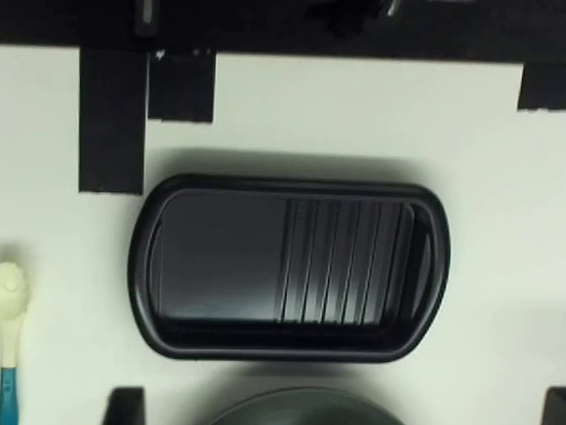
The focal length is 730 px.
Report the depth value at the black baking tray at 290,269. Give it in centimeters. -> 60.4 centimeters
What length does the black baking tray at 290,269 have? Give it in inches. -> 10.1 inches
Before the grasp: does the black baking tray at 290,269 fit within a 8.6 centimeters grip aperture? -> No
